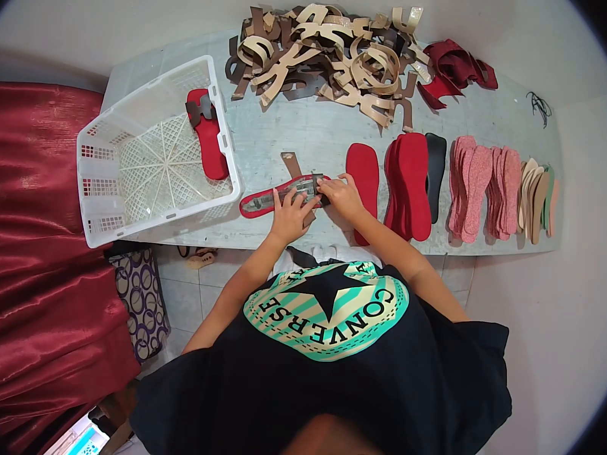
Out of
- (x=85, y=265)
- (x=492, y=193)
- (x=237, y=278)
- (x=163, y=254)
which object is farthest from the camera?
(x=163, y=254)

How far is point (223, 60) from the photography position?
517 millimetres

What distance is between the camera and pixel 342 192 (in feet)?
1.586

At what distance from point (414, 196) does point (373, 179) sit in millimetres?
115

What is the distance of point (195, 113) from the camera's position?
47.8 centimetres

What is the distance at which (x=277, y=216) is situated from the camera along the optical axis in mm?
525

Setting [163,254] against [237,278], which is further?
[163,254]

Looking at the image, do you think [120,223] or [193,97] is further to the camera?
[120,223]

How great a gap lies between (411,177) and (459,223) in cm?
22.0

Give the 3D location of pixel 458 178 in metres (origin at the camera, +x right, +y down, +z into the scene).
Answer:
(0.415, -0.127, 0.514)

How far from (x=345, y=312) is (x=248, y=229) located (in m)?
0.395

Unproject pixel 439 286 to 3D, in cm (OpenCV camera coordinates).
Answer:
(20.1, 8.7, 29.3)

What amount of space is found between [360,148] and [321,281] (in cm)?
38.5

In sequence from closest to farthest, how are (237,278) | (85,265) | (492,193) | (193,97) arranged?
(237,278)
(193,97)
(492,193)
(85,265)

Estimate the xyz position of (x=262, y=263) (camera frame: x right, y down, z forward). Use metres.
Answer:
(-0.078, 0.068, 0.432)

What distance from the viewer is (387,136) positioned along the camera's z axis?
1.814 feet

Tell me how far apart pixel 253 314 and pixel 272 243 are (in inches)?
10.62

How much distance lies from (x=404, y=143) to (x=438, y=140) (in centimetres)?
14.0

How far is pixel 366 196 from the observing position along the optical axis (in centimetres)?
54.7

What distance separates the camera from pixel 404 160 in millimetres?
476

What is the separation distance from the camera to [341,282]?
0.263 meters

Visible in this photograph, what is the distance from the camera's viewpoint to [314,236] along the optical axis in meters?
0.568

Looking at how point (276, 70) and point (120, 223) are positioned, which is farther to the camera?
point (120, 223)
